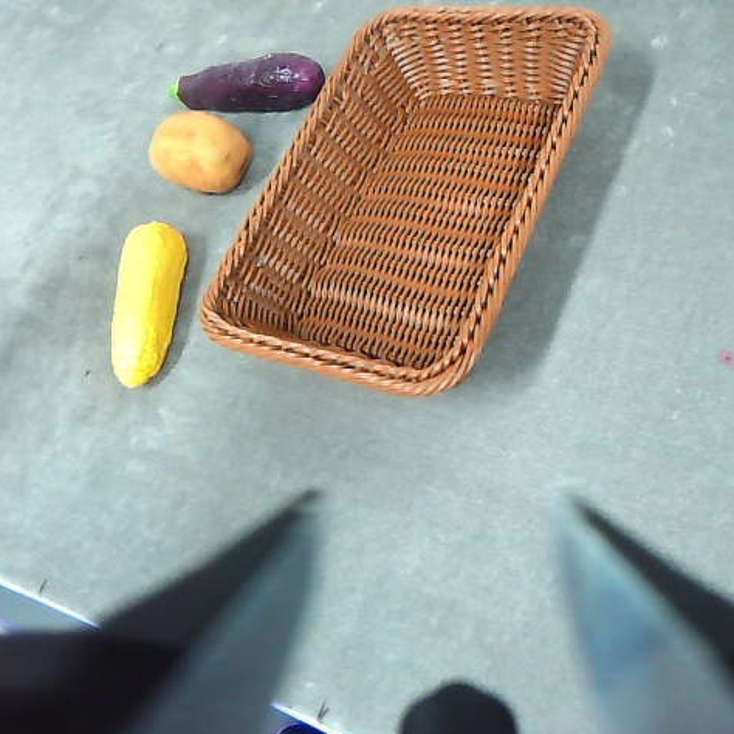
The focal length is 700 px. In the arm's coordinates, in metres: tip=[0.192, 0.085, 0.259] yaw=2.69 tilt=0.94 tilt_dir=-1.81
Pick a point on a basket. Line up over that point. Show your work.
Basket: pixel (367, 270)
Going straight down, the gripper lands at: (587, 676)
Offset right in the picture ≈ -0.124 m
Offset up in the picture ≈ 0.258 m
Picture right, in the arm's axes = (cos(yaw), sin(yaw)) = (cos(2.69), sin(2.69)) = (-0.900, 0.436)
Picture up, in the arm's axes = (-sin(yaw), cos(yaw)) = (-0.436, -0.900)
Move = offset right × picture right + offset up × picture up = -0.124 × (-0.900, 0.436) + 0.258 × (-0.436, -0.900) = (-0.001, -0.286) m
Goal = tip + move = (0.192, 0.085) + (-0.001, -0.286) = (0.191, -0.201) m
Distance to move = √((-0.001)² + (-0.286)²) = 0.286 m
Lined up before moving (within 0.02 m)? 0.286 ≥ 0.02, so no
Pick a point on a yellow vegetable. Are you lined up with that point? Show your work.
Yellow vegetable: pixel (154, 251)
Going straight down, the gripper lands at: (587, 676)
Offset right in the picture ≈ -0.281 m
Offset up in the picture ≈ 0.285 m
Picture right, in the arm's axes = (cos(yaw), sin(yaw)) = (cos(2.69), sin(2.69)) = (-0.900, 0.436)
Picture up, in the arm's axes = (-sin(yaw), cos(yaw)) = (-0.436, -0.900)
Move = offset right × picture right + offset up × picture up = -0.281 × (-0.900, 0.436) + 0.285 × (-0.436, -0.900) = (0.129, -0.379) m
Goal = tip + move = (0.192, 0.085) + (0.129, -0.379) = (0.321, -0.294) m
Distance to move = √(0.129² + (-0.379)²) = 0.400 m
Lined up (within 0.02 m)? 0.400 ≥ 0.02, so no
